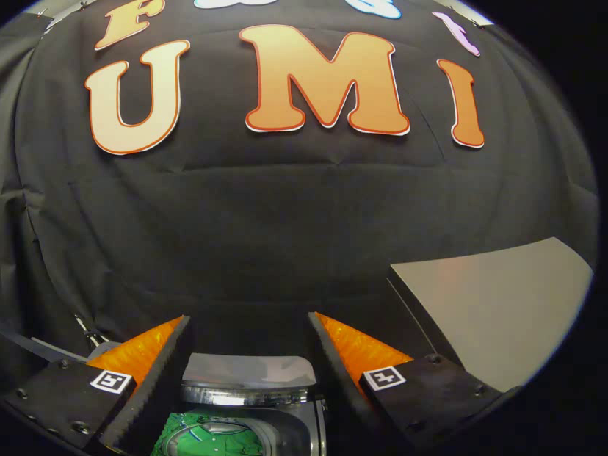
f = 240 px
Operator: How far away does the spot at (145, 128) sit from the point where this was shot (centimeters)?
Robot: The range from the camera to the spot at (145, 128) is 43.1 centimeters.
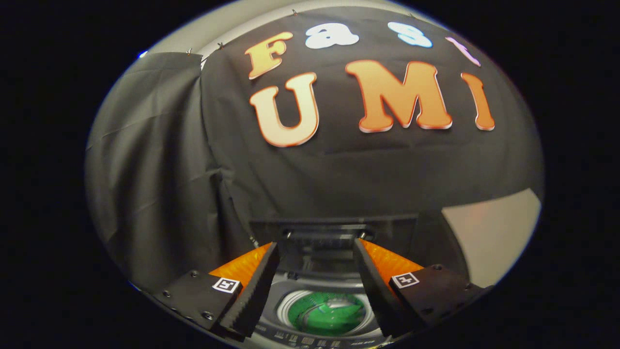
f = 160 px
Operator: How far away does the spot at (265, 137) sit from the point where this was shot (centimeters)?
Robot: The range from the camera to the spot at (265, 137) is 68.9 centimeters.
